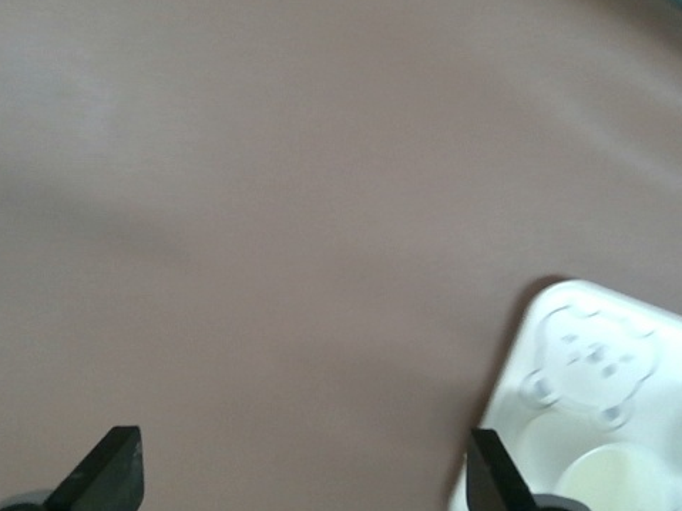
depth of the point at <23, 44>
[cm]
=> around 37.1 centimetres
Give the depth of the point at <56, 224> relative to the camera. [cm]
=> around 38.5 centimetres
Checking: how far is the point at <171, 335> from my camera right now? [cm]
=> around 40.0 centimetres
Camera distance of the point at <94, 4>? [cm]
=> around 37.2 centimetres
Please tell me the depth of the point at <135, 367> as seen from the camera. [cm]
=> around 40.0 centimetres
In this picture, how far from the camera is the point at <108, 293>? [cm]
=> around 39.3 centimetres
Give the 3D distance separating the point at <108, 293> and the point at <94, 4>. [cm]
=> around 20.0 centimetres
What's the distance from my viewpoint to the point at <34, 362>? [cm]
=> around 39.3 centimetres
